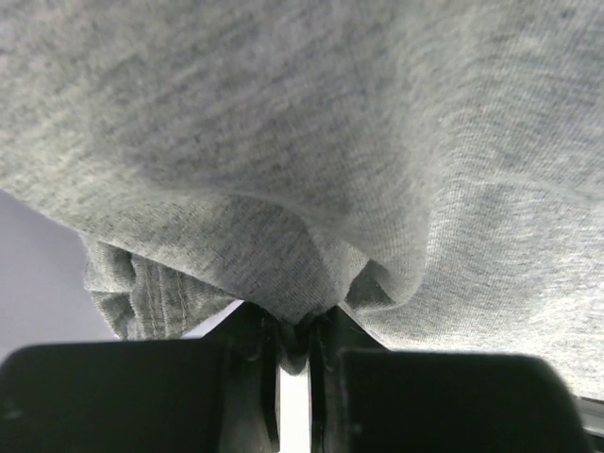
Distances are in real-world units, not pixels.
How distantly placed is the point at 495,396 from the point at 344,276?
0.300 feet

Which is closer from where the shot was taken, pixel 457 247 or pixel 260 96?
pixel 260 96

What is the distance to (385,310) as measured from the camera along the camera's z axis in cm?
15.5

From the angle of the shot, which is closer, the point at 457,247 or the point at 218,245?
the point at 218,245

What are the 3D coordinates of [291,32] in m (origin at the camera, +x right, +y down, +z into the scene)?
(-0.003, -0.045, 0.083)

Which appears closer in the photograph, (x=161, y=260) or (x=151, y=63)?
(x=151, y=63)

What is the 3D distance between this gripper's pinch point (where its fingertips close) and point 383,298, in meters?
0.035

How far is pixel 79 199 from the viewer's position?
96mm

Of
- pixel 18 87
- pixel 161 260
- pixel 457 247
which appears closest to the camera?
pixel 18 87

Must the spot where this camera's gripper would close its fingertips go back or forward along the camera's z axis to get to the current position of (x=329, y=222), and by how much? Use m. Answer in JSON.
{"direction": "back", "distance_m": 0.036}

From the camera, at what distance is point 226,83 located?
0.086m

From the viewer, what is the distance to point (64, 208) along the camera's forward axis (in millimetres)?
97

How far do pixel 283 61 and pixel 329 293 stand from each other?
65 millimetres

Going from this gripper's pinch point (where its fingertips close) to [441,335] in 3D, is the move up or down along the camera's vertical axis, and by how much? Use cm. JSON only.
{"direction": "down", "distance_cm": 2.7}

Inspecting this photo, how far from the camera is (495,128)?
0.124 metres

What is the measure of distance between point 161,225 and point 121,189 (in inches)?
0.57

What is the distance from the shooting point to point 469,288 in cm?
15.1

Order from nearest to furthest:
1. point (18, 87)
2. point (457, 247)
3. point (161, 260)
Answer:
1. point (18, 87)
2. point (161, 260)
3. point (457, 247)

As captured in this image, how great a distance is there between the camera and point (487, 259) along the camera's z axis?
0.483 feet

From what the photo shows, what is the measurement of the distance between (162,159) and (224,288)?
1.64 inches

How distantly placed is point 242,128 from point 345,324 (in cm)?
5.4

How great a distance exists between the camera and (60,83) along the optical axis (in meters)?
0.083

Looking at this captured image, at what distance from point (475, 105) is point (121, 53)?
0.105 meters

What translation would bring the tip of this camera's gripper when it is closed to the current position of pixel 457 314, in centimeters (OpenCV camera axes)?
(6.7, 1.7, 0.6)

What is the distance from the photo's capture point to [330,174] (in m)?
0.102

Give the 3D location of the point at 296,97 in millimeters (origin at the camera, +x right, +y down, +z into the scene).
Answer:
(-2, -32, 90)

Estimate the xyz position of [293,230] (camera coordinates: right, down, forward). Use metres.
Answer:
(-0.003, 0.000, 0.108)
